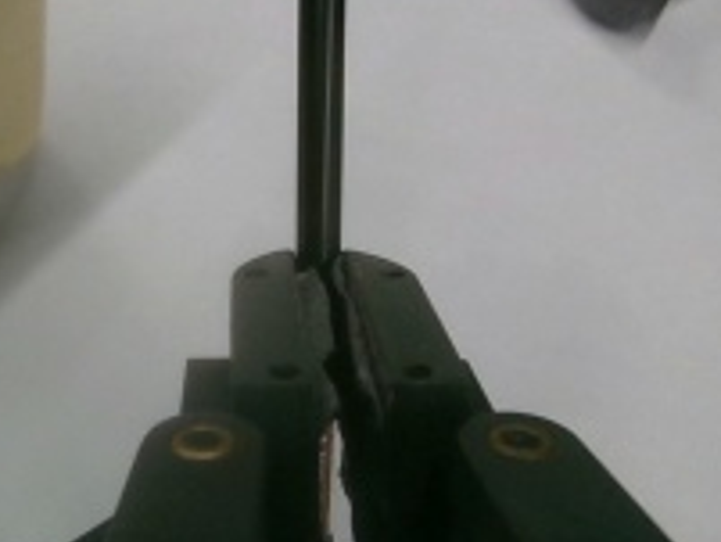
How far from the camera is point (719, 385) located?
9.26 inches

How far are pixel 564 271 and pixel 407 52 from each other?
0.085m

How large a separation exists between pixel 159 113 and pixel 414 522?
0.162 m

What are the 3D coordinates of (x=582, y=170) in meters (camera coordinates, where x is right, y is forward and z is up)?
(0.068, 0.257, 0.032)

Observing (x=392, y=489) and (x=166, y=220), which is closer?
(x=392, y=489)

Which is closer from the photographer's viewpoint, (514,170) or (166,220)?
(166,220)

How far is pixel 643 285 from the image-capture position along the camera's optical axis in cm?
24.3

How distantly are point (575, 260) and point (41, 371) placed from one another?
0.154 m

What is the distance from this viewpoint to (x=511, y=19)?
0.279 metres

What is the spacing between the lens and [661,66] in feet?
0.965

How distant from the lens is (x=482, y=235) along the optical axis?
23.1 centimetres

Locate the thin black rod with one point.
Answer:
[317,55]

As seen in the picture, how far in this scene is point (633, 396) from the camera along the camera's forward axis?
0.223 m

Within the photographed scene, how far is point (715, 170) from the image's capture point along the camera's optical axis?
27.8 cm

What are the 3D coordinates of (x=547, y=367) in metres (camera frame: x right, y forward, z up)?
(0.049, 0.218, -0.026)

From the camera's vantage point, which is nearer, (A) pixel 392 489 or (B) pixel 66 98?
(A) pixel 392 489

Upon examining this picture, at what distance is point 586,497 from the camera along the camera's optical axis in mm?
68
